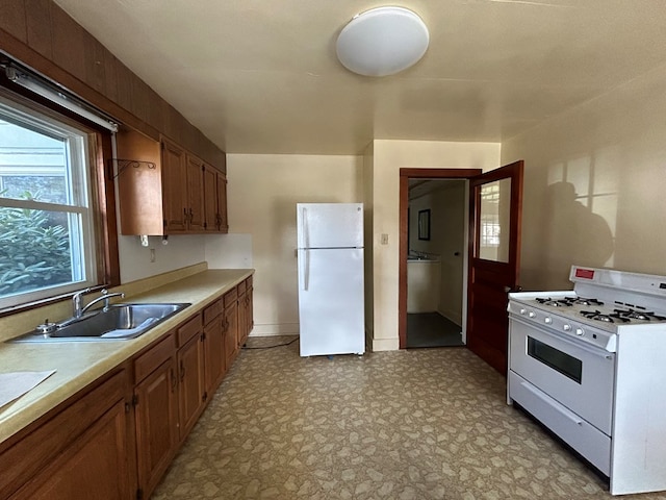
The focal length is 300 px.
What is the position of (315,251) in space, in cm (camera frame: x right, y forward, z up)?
(-18, 318, -2)

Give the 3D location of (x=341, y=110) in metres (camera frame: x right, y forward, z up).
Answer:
(0.07, 2.46, 1.14)

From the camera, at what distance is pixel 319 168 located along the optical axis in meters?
3.90

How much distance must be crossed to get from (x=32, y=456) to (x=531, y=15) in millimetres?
2494

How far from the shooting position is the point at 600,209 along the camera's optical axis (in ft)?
7.17

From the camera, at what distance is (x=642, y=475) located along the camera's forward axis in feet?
5.11

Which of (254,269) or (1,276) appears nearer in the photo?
(1,276)

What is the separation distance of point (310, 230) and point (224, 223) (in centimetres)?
119

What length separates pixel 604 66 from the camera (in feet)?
5.95

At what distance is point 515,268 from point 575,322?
2.97ft

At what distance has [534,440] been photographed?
198 cm

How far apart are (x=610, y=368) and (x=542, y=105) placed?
6.42ft

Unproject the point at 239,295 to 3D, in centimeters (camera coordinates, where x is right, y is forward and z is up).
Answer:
(-99, 320, -48)

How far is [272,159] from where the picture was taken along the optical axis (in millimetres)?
3863

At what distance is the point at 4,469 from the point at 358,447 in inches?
66.6

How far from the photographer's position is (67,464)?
979mm

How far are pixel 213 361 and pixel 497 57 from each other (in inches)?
111

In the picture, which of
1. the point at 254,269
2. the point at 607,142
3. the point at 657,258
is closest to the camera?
the point at 657,258

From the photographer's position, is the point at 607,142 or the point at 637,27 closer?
the point at 637,27

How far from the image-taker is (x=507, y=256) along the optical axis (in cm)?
275

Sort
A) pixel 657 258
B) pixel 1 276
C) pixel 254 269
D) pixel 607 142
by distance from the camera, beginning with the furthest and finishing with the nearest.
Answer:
1. pixel 254 269
2. pixel 607 142
3. pixel 657 258
4. pixel 1 276

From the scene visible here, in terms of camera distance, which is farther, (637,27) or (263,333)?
(263,333)

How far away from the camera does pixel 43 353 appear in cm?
118
